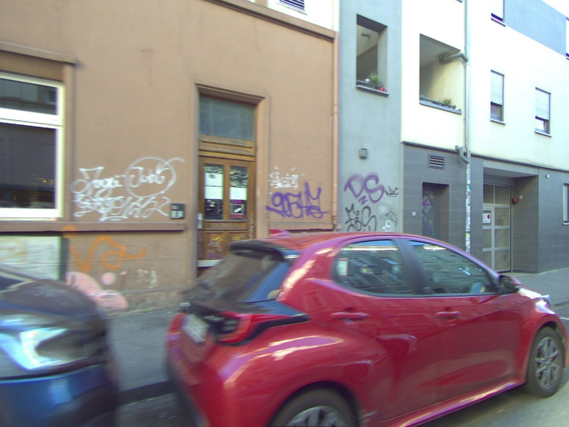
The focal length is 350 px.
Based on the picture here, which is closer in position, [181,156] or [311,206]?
[181,156]

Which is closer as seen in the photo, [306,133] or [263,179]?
[263,179]

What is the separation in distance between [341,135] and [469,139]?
4352mm

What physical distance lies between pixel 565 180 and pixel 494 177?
3.30m

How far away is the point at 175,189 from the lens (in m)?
5.78

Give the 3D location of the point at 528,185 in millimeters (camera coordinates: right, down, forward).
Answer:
(8129, -897, 11221)

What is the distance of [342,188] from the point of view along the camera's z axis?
24.4ft

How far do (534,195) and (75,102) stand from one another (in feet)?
41.5

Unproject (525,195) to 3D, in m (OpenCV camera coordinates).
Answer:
(8.06, -0.56, 11.28)

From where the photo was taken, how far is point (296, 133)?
6.79 meters

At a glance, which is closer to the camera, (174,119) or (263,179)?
(174,119)

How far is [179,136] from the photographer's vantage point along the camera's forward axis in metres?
5.80

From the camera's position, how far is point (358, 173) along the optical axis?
761 cm

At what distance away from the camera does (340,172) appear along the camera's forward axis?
7.40m

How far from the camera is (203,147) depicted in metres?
6.12

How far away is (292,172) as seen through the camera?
675 centimetres

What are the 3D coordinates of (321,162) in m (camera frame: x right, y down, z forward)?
(0.75, -0.99, 7.06)

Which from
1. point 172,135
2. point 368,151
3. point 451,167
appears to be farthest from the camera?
point 451,167

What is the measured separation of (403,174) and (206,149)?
463 cm

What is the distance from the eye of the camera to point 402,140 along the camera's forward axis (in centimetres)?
815

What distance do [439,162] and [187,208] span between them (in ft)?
21.0

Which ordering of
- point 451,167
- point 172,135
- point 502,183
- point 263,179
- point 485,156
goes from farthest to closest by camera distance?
point 502,183 → point 485,156 → point 451,167 → point 263,179 → point 172,135

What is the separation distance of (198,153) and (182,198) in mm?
843
